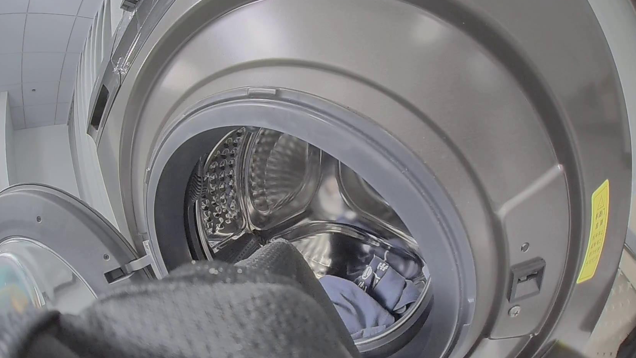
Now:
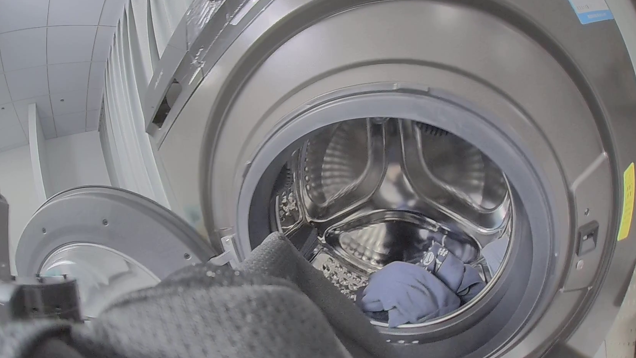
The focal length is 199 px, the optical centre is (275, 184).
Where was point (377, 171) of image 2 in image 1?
[314, 181]
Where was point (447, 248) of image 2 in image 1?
[389, 262]
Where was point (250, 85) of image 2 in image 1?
[151, 94]
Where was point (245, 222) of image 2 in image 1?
[154, 228]
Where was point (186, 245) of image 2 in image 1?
[106, 246]
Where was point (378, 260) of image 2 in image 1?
[322, 272]
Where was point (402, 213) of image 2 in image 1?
[340, 226]
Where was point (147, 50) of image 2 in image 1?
hidden
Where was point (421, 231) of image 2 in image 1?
[363, 245]
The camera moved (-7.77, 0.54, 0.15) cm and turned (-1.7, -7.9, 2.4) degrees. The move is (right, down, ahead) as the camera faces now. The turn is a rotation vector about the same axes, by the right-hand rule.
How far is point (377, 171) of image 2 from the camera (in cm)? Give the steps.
Same point in image 1: (314, 181)
Lens distortion: too large to triangulate
Depth ~ 38.1 cm
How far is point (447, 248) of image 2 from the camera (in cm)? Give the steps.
Same point in image 1: (389, 262)
Lens distortion: too large to triangulate
Depth ~ 33.7 cm
